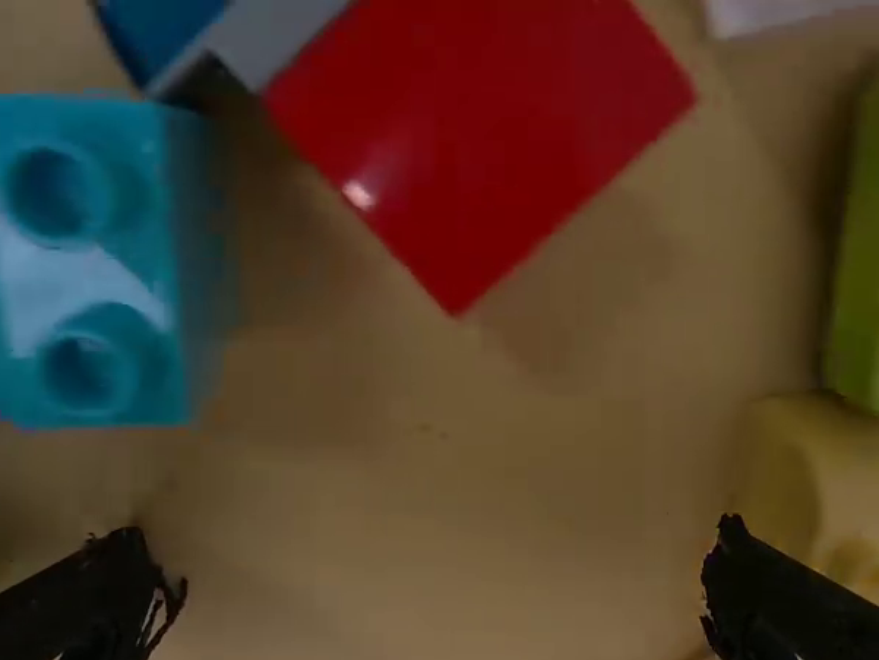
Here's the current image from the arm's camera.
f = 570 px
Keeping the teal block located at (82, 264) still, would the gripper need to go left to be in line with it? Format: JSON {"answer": true}
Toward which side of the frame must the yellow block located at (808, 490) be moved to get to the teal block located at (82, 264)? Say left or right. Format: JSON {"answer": "left"}
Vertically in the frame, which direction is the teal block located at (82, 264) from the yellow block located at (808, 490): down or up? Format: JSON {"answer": "up"}
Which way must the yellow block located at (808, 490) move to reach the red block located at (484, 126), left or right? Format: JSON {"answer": "left"}
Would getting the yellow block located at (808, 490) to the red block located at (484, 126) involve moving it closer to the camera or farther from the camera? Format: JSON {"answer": "closer"}
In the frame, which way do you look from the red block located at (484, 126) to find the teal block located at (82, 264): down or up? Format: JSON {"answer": "down"}
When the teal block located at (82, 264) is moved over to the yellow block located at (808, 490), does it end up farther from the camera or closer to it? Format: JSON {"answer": "farther"}
